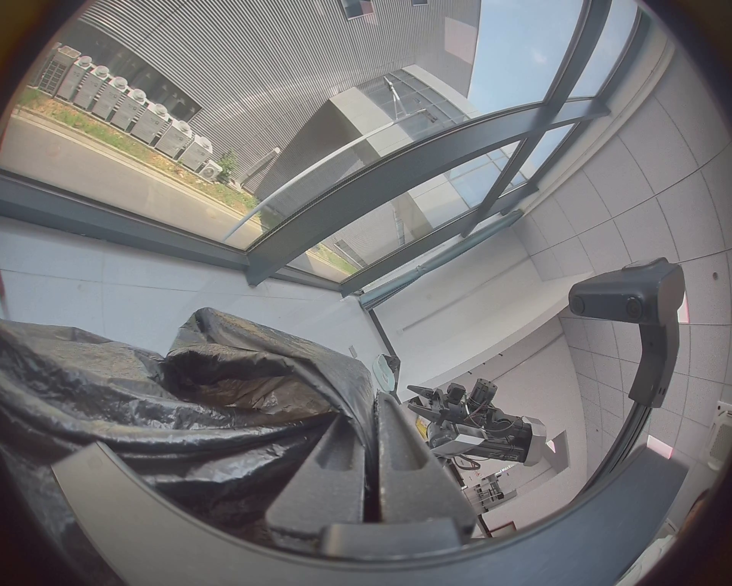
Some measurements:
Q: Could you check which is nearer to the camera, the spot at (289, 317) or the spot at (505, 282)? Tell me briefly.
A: It looks like the spot at (289, 317) is nearer.
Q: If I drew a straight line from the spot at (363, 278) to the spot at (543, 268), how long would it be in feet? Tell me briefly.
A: roughly 9.3 feet
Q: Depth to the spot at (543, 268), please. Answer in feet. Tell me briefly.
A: 8.1 feet.
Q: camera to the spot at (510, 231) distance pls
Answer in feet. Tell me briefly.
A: 9.1 feet from the camera.
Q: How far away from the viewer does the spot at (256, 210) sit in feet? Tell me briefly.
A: Around 2.3 feet.
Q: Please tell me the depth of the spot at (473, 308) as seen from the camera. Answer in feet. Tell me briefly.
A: 9.5 feet.
